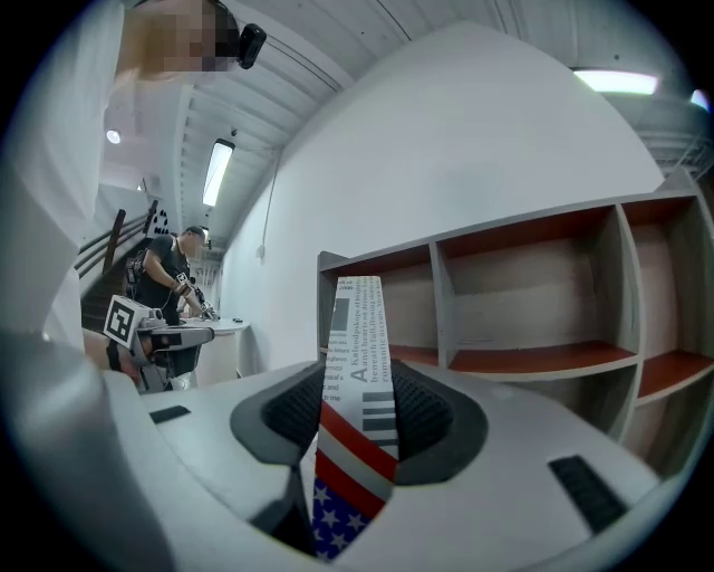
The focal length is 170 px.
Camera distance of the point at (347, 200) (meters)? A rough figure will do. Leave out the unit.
0.66
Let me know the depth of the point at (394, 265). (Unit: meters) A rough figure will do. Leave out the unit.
0.40
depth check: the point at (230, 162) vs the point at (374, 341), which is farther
point at (230, 162)
